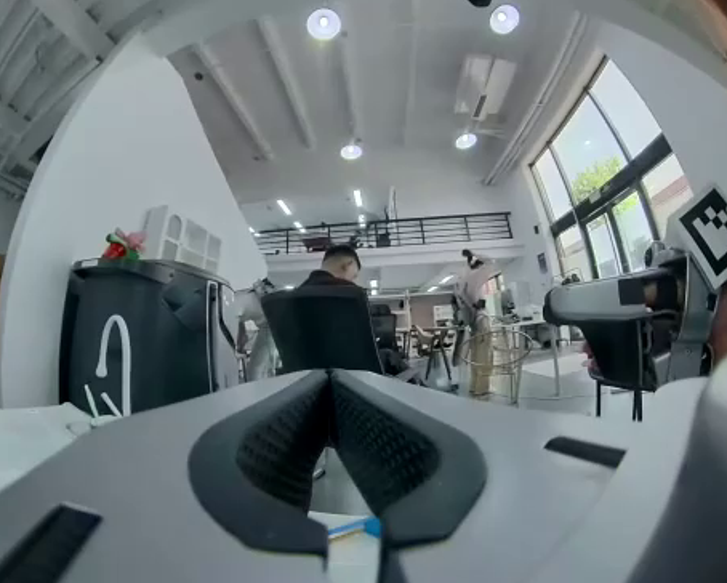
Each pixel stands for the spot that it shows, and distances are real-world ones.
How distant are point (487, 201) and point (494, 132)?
1.997 meters

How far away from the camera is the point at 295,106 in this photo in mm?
5069

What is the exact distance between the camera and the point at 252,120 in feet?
17.174

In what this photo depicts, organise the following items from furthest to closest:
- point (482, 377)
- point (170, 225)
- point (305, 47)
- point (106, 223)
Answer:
1. point (305, 47)
2. point (482, 377)
3. point (170, 225)
4. point (106, 223)

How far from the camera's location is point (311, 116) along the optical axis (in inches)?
220.60

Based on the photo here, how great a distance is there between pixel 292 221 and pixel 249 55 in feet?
15.276

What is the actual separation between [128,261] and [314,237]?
6.672m

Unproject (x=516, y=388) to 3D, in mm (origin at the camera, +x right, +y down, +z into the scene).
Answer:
(1558, 1010, 2303)

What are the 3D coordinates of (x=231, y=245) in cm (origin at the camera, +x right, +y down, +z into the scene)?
(-203.2, -67.1, 334.9)

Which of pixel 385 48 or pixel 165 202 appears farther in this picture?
pixel 385 48

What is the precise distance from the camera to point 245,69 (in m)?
3.776

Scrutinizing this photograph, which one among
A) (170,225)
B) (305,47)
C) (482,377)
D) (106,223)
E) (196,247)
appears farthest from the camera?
(305,47)

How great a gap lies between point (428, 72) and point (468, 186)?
3.438 metres

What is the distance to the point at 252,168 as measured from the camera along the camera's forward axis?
6.657 metres

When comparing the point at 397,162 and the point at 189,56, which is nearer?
the point at 189,56

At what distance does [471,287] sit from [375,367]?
2.320 metres

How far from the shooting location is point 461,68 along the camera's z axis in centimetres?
409.3

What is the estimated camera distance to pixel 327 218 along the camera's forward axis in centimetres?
694.3

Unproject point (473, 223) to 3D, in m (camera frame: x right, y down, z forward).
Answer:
(3.199, -1.872, 6.646)

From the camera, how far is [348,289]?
2.537 ft

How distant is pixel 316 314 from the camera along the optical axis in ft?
2.757

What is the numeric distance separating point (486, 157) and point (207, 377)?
340.10 inches

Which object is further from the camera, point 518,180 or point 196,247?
point 518,180
